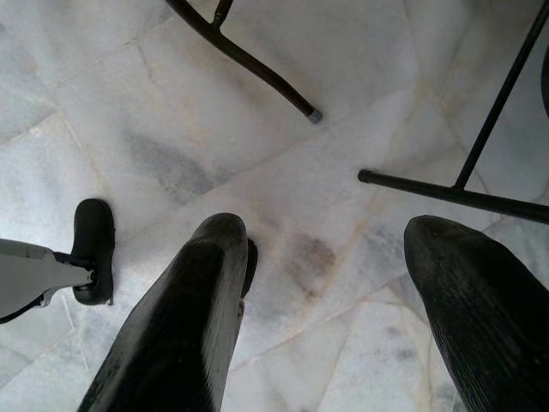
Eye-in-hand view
distance from camera to pixel (305, 71)? Report lengths in inches. A rough figure will do. Write numbers in words.
Twenty-six inches.

distance from camera to pixel (455, 252)? Report lengths in inches. A rough figure will do. Write numbers in words.
Three inches.

distance from camera to pixel (344, 19)? Report lengths in inches. A rough figure will do. Write numbers in words.
Twenty-six inches.

